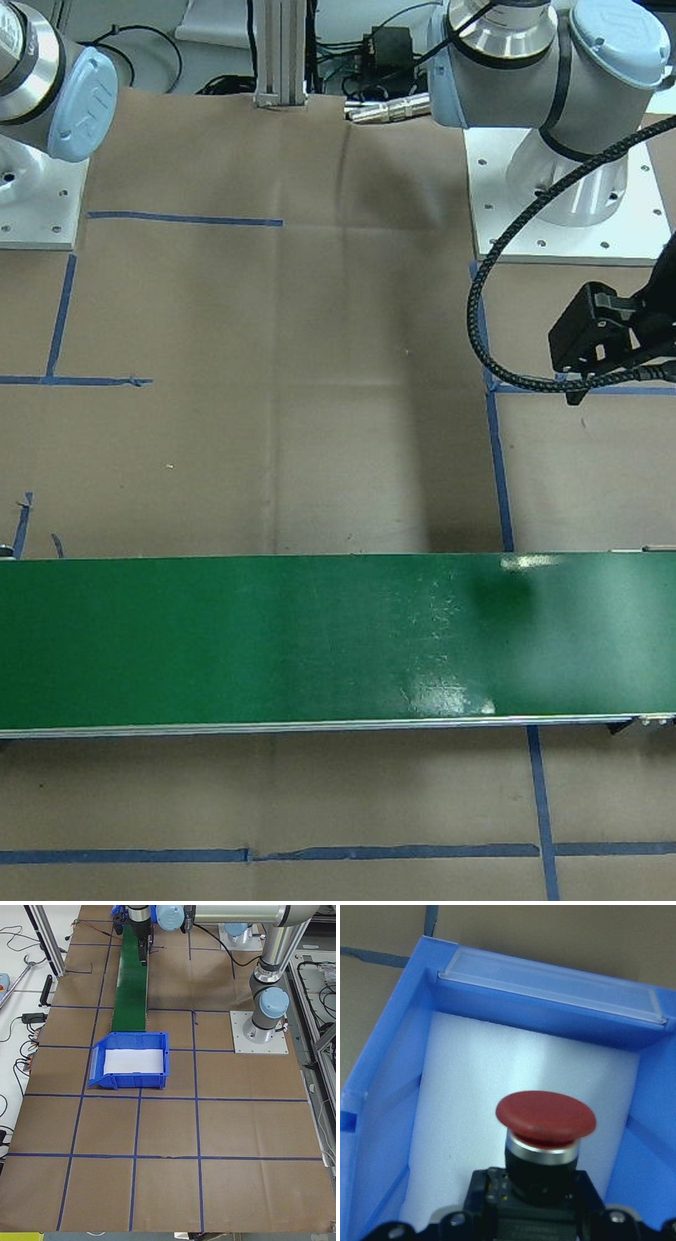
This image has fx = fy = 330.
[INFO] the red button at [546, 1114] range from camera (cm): 13.5
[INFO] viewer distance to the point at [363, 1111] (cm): 16.1
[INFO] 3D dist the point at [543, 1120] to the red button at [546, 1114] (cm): 0.6
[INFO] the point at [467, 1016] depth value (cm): 26.0
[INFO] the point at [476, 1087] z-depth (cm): 27.0
